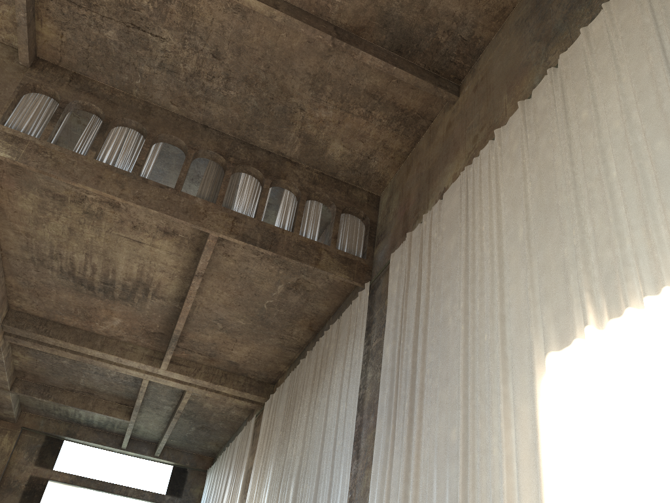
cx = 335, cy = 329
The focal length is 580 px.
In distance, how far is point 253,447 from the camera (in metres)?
19.0

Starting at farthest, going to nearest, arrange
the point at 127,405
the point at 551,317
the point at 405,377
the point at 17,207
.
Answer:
the point at 127,405 > the point at 17,207 > the point at 405,377 > the point at 551,317

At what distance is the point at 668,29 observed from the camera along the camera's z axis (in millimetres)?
5757

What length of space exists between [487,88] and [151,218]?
7292 mm

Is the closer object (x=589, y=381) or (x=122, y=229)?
(x=589, y=381)

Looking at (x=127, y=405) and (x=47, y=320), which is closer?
(x=47, y=320)

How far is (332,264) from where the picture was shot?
12539mm

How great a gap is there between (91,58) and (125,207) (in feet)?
9.97

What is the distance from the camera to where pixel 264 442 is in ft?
55.5

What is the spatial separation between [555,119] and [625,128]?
1.51 meters

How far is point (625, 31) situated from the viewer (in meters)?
6.43

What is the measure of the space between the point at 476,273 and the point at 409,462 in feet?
9.27

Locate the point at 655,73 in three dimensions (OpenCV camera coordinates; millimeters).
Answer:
(3210, -2566, 5763)

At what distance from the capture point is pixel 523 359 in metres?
6.37

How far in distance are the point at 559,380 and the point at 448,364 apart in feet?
7.64

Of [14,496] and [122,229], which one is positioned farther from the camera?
[14,496]

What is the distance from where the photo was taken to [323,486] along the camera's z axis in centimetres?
1111

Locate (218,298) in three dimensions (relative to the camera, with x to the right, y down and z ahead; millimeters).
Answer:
(-3003, -784, 14868)

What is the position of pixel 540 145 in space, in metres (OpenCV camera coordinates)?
(2.66, -2.37, 7.43)

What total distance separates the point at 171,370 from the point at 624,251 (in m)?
14.7

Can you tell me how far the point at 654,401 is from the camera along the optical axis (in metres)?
4.62

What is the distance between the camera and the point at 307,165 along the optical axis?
13562mm

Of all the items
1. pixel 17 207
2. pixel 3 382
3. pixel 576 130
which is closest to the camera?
pixel 576 130
